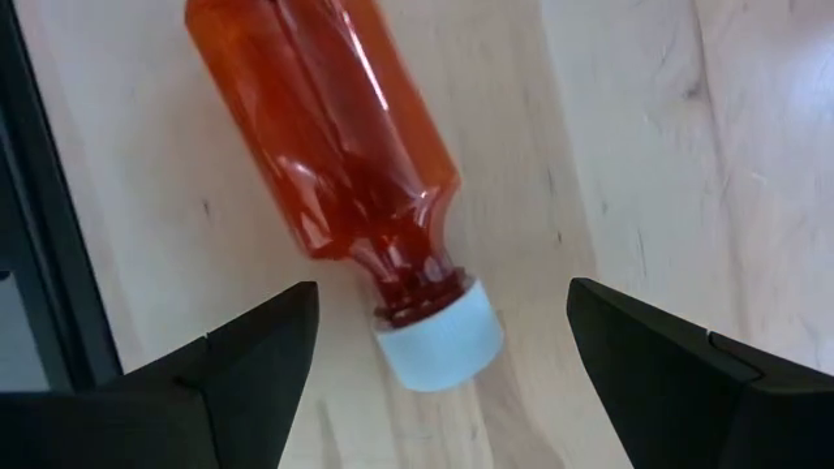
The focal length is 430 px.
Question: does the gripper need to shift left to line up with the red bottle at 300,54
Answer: Yes.

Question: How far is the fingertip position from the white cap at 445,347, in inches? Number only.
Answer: 0.5

